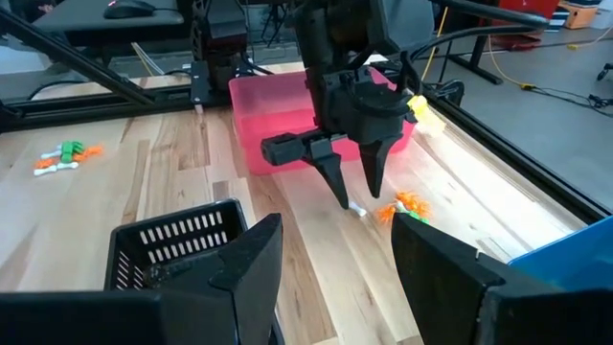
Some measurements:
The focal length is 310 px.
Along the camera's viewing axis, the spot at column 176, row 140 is 485 millimetres out.
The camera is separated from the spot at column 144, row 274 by 285 millimetres.
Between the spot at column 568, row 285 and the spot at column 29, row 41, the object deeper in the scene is the spot at column 29, row 41.
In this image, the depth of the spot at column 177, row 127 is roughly 514 millimetres.
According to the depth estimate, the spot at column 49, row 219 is 352 millimetres from the camera.
